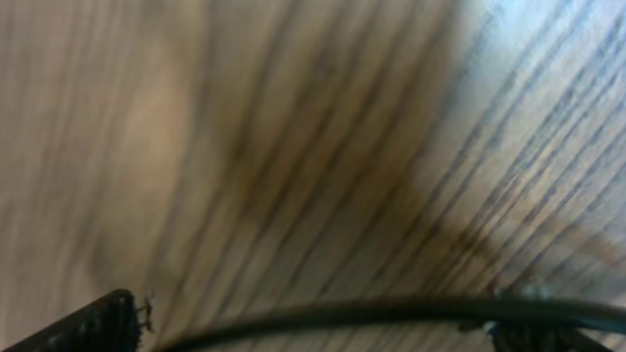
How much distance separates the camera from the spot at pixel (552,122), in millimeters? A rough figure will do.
It's about 83 mm away.

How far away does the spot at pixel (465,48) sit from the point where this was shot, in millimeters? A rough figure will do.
80 mm.

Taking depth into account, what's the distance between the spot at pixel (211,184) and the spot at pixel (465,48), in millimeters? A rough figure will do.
The distance is about 68 mm.

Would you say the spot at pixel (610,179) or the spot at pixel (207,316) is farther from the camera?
The spot at pixel (207,316), it's more distant.

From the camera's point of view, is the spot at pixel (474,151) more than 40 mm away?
yes

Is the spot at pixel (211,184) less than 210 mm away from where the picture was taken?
yes

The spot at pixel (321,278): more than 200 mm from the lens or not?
no

